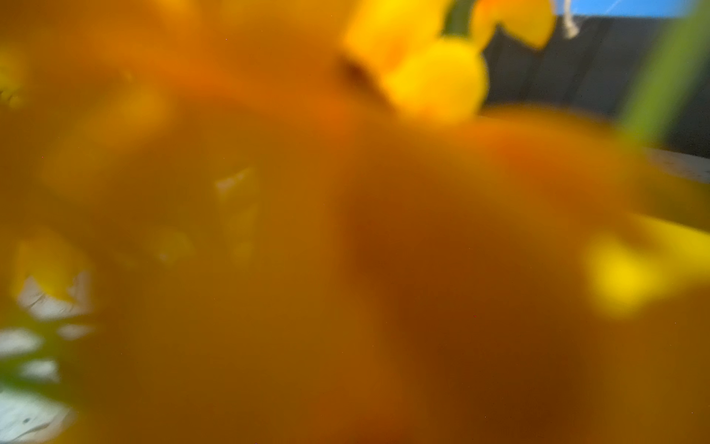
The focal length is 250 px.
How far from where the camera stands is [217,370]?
0.055 meters

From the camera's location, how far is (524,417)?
5.1cm

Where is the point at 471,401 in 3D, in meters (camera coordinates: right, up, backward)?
(0.026, -0.036, -0.052)

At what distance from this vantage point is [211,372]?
0.055 meters

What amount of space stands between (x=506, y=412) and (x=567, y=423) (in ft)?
0.044

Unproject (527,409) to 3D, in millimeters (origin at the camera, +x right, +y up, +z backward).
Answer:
(38, -37, -51)

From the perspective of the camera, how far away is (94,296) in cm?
6.4

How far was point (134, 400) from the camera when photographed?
5.3 cm

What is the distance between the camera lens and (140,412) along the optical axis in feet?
0.172

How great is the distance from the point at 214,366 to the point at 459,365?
0.178ft

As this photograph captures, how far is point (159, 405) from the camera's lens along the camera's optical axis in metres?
0.053

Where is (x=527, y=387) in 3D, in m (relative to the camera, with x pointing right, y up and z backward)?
(0.039, -0.033, -0.052)

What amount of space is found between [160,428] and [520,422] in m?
0.074

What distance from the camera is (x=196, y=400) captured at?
2.09 inches

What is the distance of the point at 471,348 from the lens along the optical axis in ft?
0.182
